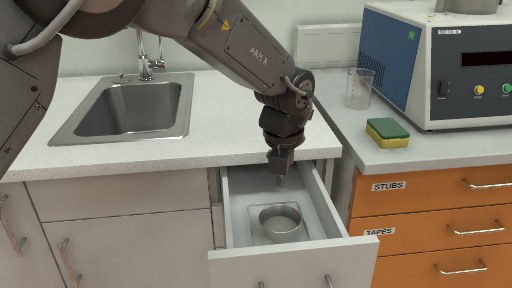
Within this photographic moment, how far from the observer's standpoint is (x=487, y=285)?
1024mm

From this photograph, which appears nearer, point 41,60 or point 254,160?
point 41,60

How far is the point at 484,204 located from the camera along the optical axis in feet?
2.831

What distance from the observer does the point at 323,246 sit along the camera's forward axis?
22.49 inches

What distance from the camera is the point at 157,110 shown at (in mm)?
1218

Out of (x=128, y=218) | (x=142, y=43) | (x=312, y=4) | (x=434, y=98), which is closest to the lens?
(x=434, y=98)

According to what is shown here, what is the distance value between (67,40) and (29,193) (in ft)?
2.020

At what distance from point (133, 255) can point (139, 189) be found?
215 mm

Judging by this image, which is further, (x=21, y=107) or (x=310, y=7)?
(x=310, y=7)

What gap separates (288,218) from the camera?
77.6cm

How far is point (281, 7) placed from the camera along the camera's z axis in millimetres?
1225

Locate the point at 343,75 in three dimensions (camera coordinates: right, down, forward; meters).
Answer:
(0.306, -0.239, 1.228)

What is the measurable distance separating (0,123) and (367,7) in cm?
106.1

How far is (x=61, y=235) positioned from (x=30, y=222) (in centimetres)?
7.5

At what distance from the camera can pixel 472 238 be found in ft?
3.011

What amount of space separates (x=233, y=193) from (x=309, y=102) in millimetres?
413

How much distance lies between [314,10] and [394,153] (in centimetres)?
69.6

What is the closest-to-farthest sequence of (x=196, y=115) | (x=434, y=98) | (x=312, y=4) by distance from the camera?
(x=434, y=98)
(x=196, y=115)
(x=312, y=4)

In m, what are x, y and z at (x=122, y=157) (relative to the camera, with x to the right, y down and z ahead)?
(-0.288, 0.029, 0.760)

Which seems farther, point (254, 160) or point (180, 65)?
point (180, 65)

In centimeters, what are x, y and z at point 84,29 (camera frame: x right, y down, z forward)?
(-11.5, -7.7, 23.7)

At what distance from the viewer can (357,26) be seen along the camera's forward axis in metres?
1.239

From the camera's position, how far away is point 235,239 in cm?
73.0
